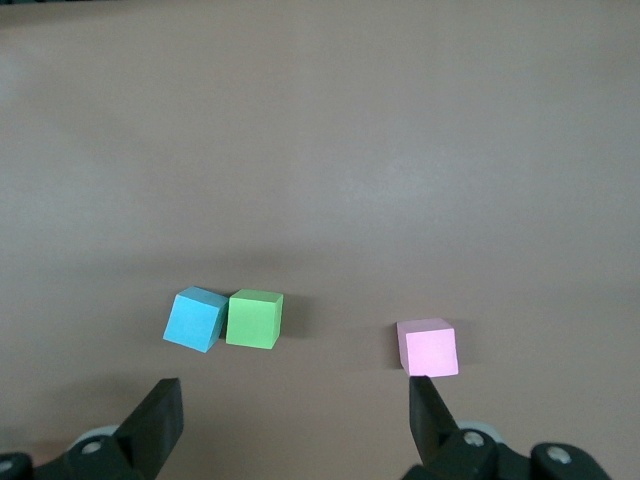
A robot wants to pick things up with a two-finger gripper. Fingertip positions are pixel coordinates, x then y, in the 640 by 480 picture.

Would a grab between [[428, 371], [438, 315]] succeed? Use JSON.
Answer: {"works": true}

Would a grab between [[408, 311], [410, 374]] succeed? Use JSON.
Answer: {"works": true}

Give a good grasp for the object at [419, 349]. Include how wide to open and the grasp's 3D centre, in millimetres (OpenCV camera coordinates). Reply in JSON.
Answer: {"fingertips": [[394, 349], [457, 342]], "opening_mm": 84, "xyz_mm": [138, 140, 517]}

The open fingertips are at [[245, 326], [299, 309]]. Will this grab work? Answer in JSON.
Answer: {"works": false, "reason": "finger_hits_object"}

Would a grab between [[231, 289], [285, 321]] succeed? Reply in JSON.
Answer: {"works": true}

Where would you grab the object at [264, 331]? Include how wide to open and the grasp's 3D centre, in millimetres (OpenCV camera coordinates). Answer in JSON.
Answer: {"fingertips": [[250, 348], [261, 284]], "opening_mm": 88, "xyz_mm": [-89, 100, 516]}

